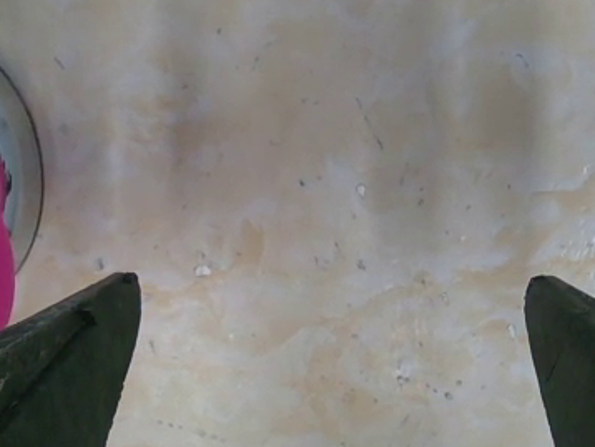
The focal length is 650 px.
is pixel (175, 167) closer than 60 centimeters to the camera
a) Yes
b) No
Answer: a
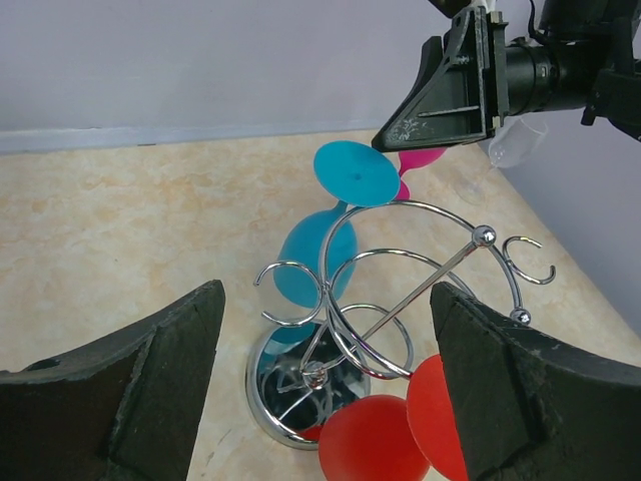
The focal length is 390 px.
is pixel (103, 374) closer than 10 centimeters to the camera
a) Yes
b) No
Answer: a
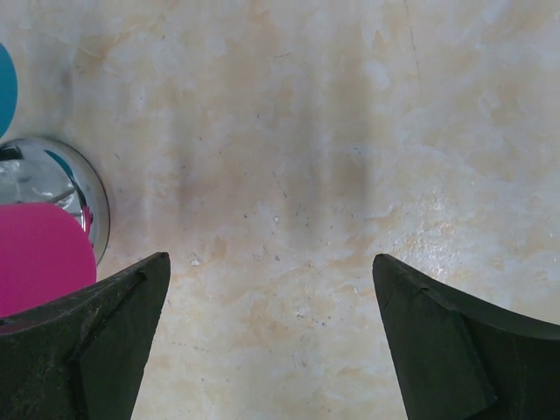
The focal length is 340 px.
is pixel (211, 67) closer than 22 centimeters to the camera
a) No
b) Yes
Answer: a
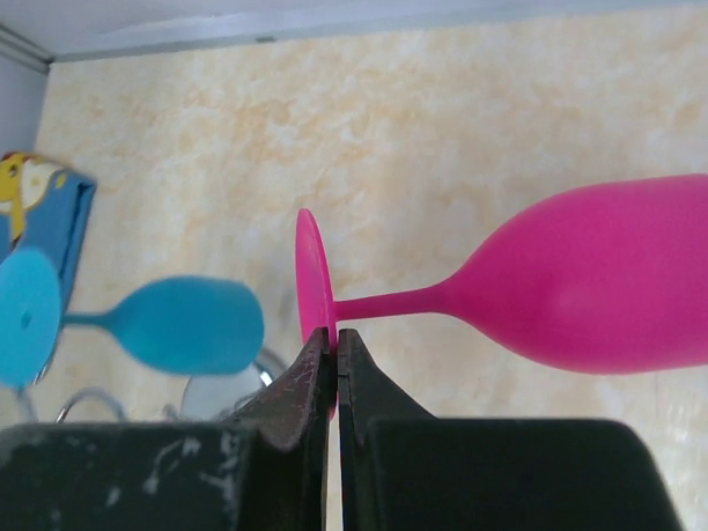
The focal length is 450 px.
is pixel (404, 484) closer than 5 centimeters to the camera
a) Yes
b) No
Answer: a
